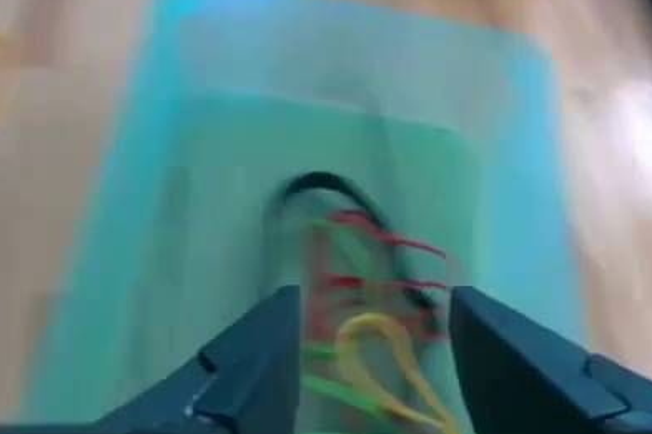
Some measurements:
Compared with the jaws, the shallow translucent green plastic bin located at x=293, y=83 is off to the left.
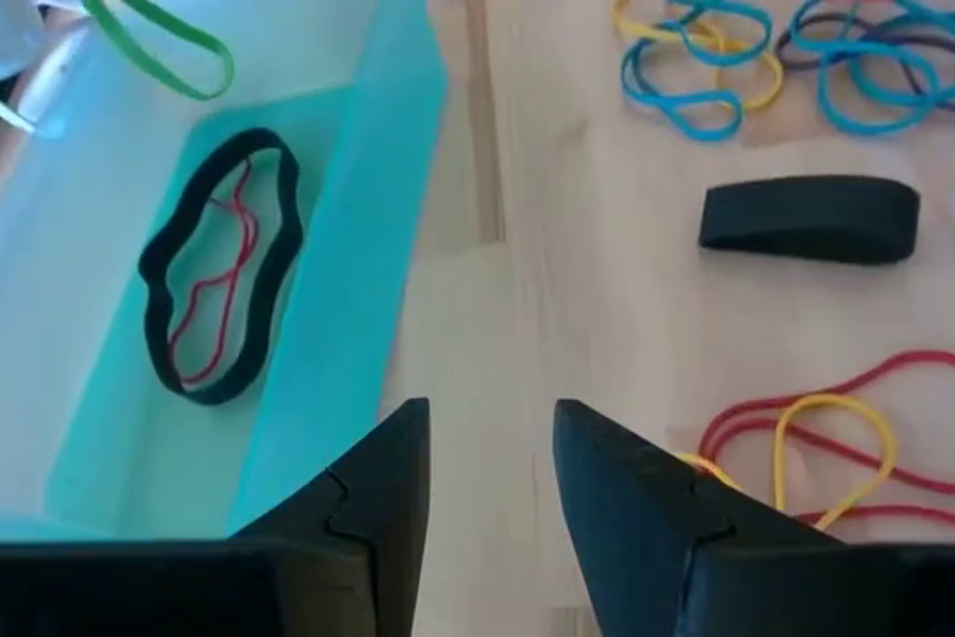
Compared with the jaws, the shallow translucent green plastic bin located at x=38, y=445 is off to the left.
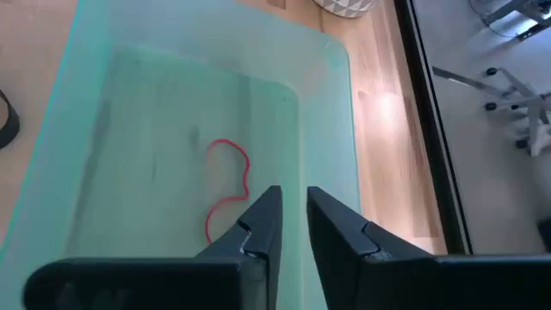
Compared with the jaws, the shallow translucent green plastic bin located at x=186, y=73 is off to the left.
